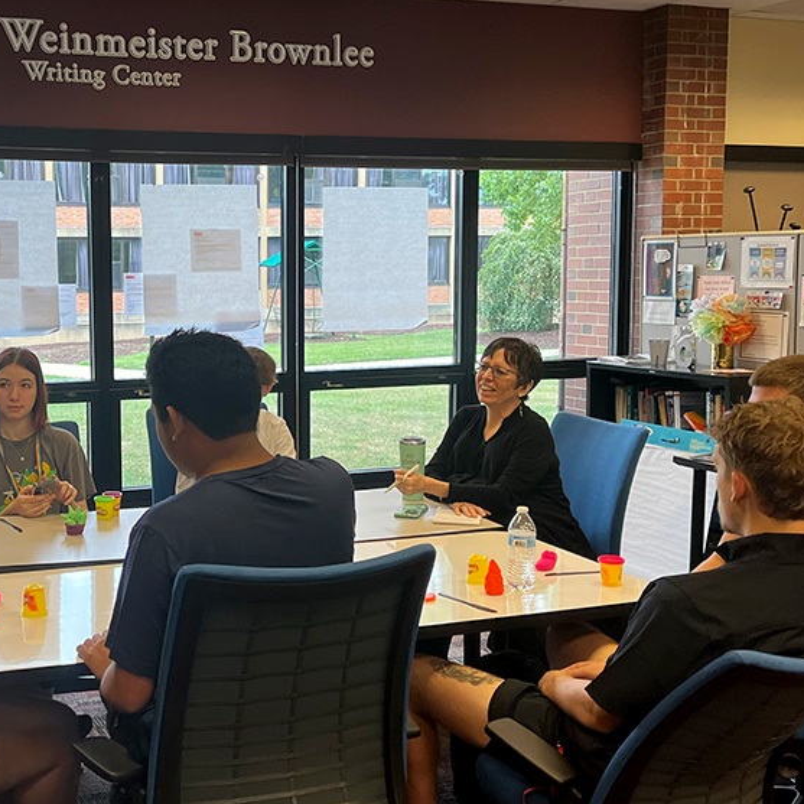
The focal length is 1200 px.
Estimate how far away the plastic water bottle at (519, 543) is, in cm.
316.2
